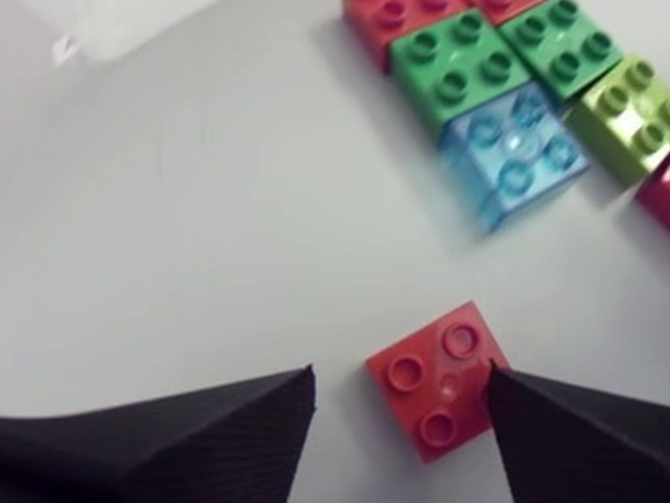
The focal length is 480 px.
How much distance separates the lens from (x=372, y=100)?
0.152 metres

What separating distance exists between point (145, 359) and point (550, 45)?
16.3 centimetres

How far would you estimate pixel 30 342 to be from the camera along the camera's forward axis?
0.498ft

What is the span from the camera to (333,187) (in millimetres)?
148

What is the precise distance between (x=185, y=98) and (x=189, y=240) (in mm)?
52

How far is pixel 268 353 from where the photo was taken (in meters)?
0.141

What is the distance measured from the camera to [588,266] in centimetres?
13.4

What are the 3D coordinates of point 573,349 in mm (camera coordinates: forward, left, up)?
(130, -71, -30)

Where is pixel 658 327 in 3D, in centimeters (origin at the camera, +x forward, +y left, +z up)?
(12.7, -10.2, -2.5)

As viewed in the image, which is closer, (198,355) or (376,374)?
(376,374)

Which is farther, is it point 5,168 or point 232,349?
point 5,168

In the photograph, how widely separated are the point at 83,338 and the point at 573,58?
0.607 feet

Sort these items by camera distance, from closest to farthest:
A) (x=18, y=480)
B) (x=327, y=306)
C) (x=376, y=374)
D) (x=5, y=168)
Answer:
(x=18, y=480) < (x=376, y=374) < (x=327, y=306) < (x=5, y=168)

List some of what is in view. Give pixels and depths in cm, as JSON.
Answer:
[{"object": "lone red brick", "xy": [437, 378], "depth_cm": 11.5}, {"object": "counter", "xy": [60, 226], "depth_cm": 15.9}]

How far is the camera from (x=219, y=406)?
0.228 ft

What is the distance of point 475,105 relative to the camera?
0.421 ft

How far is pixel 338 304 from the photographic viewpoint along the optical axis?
0.141 metres

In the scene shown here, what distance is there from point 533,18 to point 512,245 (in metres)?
0.074
